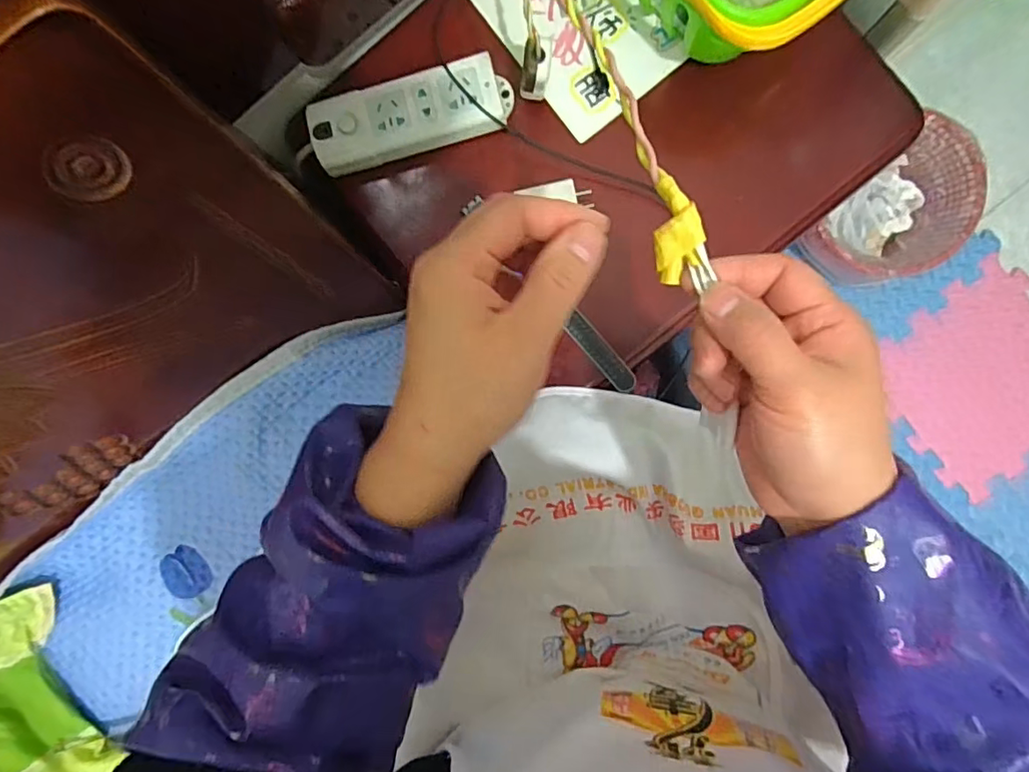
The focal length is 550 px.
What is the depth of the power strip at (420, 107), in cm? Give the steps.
Endpoints: (311, 146), (510, 87)
Actual span ≈ 18.3 cm
Span in the image = √((510 − 311)² + (146 − 87)²) = 208 px
Distance from the camera = focal length × actual span / span in the image = 550 × 18.3 / 208 = 48.4 cm
